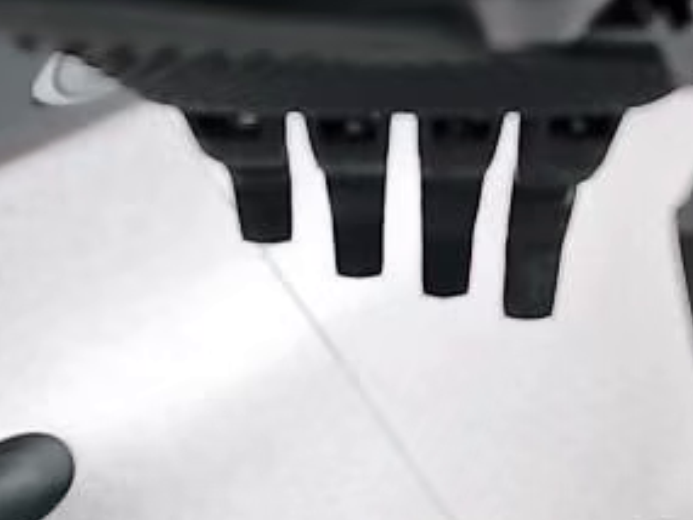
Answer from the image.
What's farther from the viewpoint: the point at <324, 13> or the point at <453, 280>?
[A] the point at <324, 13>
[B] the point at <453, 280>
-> B
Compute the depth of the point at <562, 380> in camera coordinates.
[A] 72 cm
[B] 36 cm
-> A
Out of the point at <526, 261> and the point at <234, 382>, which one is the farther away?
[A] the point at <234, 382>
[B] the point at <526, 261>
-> A
